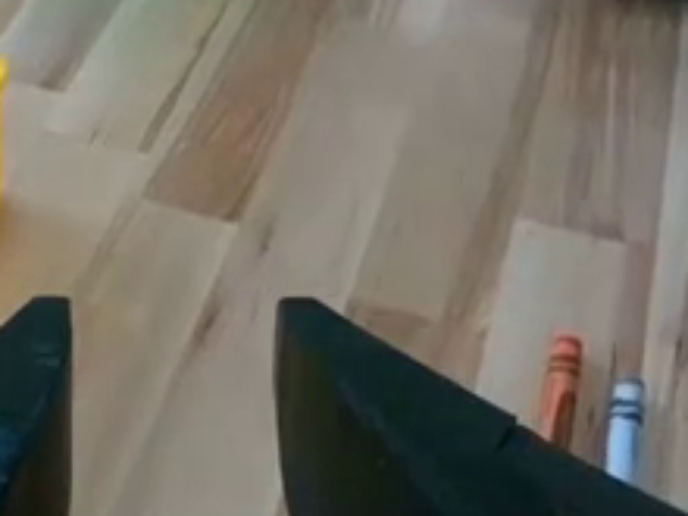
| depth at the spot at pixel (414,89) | 40.7 cm |
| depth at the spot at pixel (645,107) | 40.4 cm |
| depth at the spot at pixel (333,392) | 8.7 cm |
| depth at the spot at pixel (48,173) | 37.4 cm |
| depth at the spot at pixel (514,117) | 39.9 cm |
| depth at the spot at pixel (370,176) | 37.9 cm |
